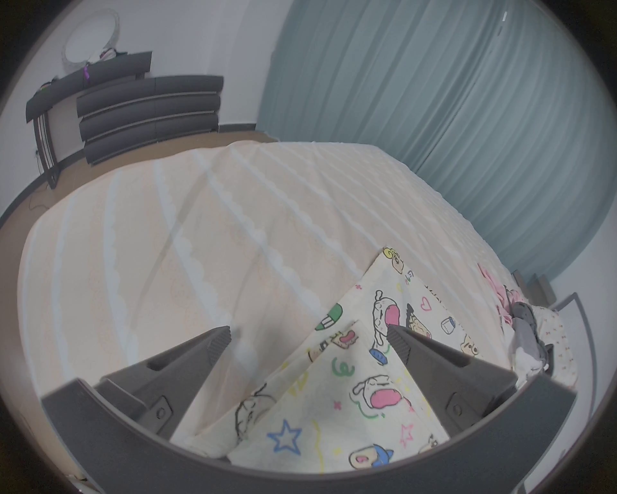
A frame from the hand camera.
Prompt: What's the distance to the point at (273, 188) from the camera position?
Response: Roughly 25.4 centimetres.

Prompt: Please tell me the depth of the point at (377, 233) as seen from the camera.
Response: Roughly 27.4 centimetres.

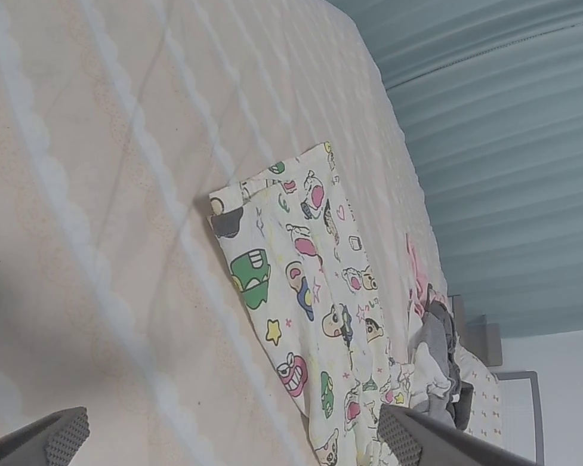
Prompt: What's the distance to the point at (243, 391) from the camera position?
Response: Roughly 22.3 centimetres.

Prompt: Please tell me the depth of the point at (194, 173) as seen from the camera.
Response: Roughly 23.7 centimetres.

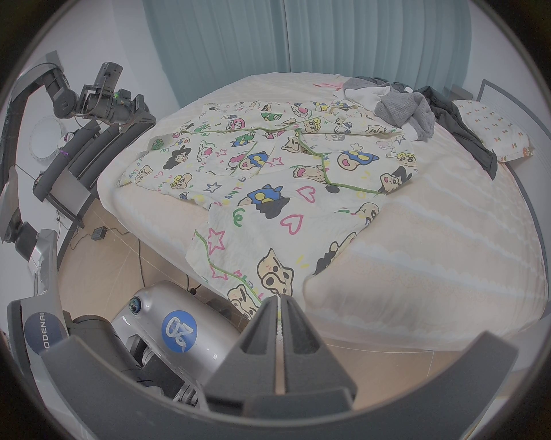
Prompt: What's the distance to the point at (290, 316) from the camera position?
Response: Roughly 6.8 centimetres.

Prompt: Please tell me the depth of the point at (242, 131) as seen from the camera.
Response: Roughly 27.3 centimetres.

